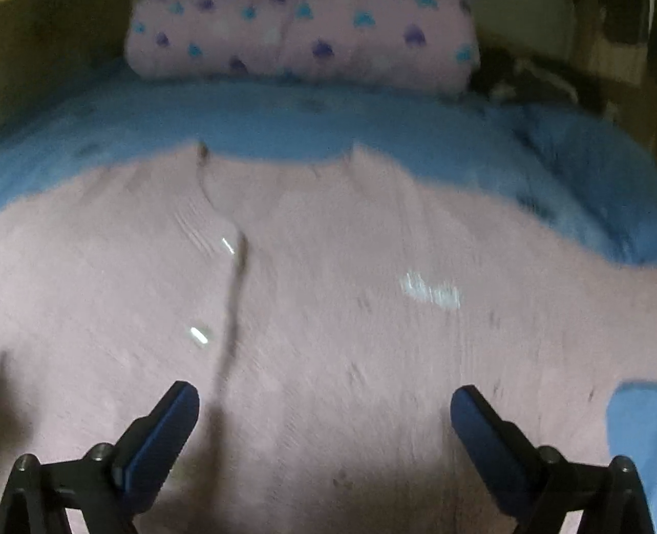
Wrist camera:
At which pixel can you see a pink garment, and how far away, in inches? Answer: 336,306, 6.4 in
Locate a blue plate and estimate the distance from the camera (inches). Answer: I can't answer that: there isn't a blue plate in the photo.
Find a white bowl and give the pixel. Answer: This image doesn't seem to have a white bowl in it.
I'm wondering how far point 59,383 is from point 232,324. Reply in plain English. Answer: 4.1 in
